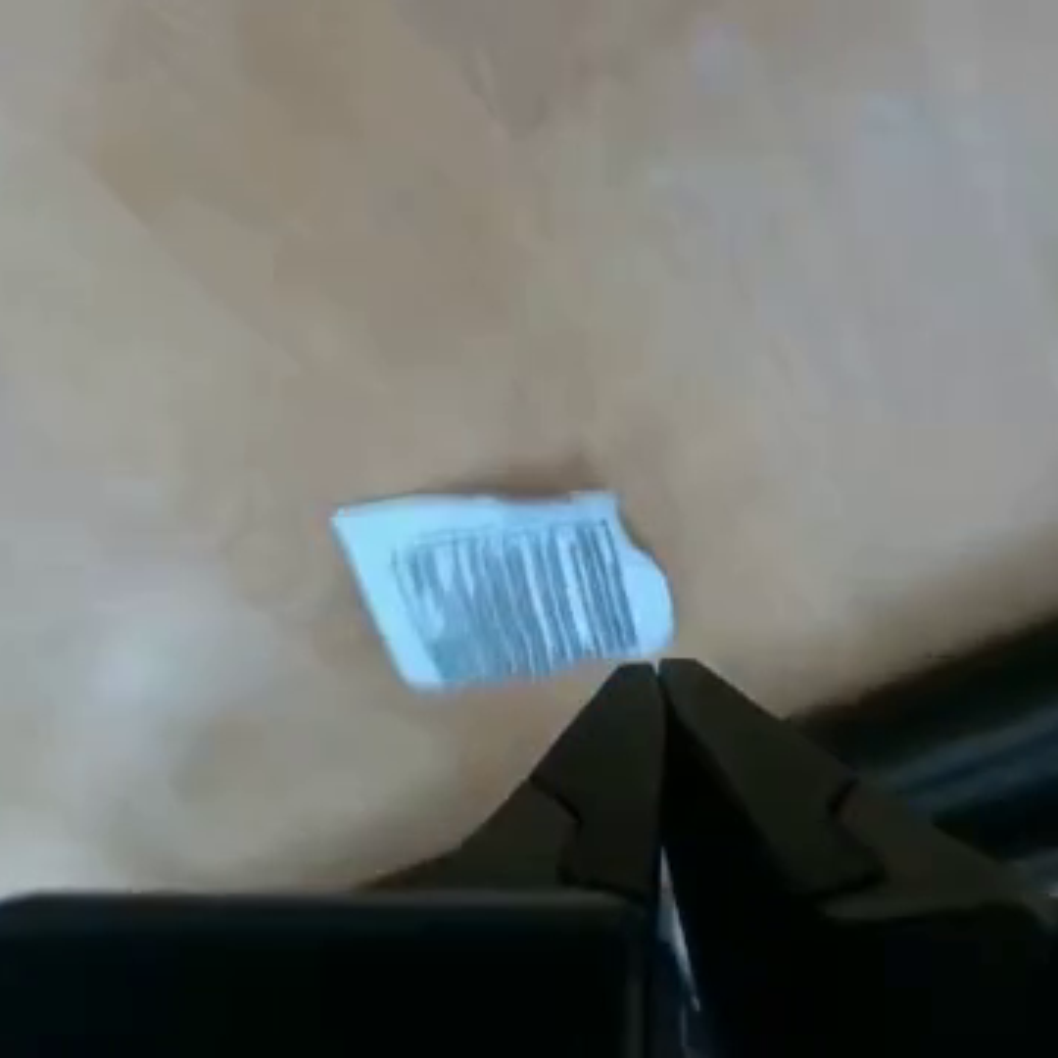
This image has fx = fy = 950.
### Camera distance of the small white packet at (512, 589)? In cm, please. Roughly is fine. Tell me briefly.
The distance between the lens and the small white packet at (512, 589) is 18cm.

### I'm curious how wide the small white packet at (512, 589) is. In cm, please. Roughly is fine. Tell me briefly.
For the small white packet at (512, 589), the width is 5cm.

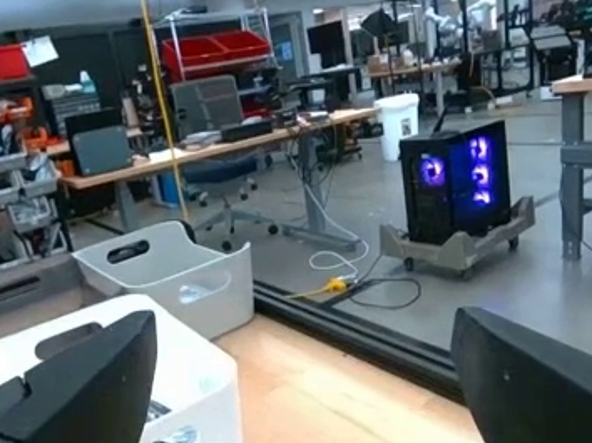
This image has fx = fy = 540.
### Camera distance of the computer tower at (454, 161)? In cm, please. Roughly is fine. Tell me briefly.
The distance between the lens and the computer tower at (454, 161) is 247cm.

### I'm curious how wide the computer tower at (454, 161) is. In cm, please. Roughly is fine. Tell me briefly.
For the computer tower at (454, 161), the width is 52cm.

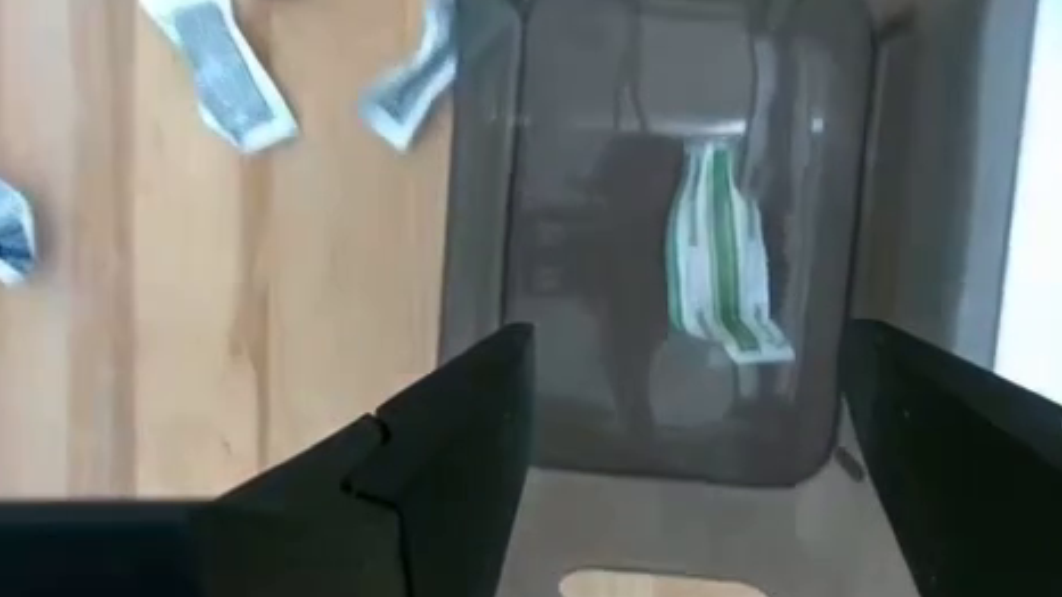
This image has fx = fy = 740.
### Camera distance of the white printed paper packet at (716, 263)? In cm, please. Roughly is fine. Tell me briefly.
The distance between the lens and the white printed paper packet at (716, 263) is 25cm.

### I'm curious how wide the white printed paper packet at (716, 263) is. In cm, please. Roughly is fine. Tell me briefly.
For the white printed paper packet at (716, 263), the width is 3cm.

